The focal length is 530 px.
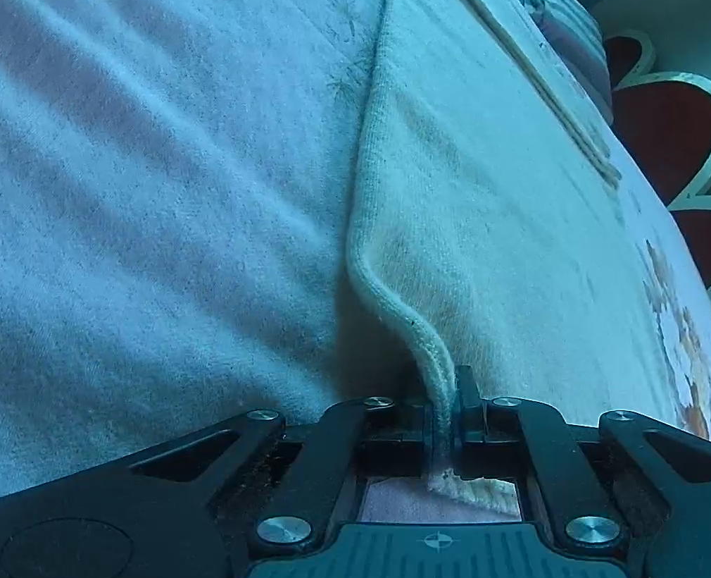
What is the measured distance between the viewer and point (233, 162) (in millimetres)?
136

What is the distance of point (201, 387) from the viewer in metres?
0.115

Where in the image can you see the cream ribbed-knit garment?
[474,186]

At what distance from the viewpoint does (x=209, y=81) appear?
13.9 centimetres

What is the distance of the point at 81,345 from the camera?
9.7 cm

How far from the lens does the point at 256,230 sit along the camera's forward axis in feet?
0.450

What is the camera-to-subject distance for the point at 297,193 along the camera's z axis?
150 millimetres

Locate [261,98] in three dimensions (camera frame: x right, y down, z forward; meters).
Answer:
(-0.030, -0.057, 0.154)

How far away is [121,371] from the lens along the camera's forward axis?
4.06 inches

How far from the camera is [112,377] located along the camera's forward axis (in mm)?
101
